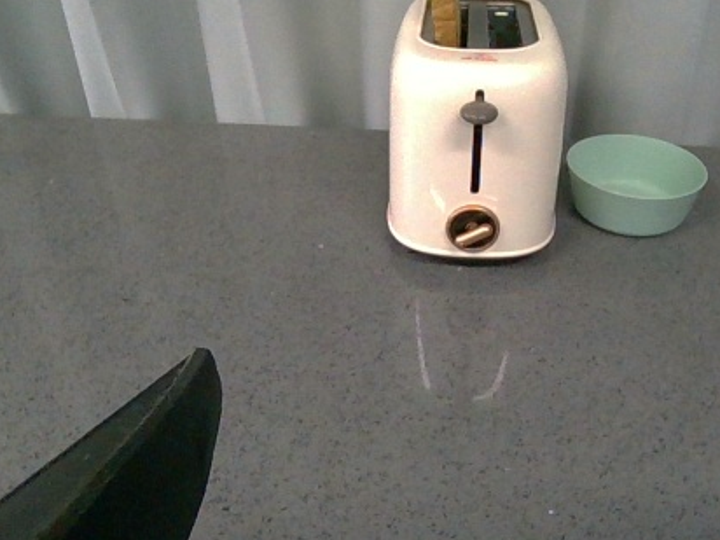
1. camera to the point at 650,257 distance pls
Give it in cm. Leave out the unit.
54.8
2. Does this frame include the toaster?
Yes
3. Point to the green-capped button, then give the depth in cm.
Not in this picture
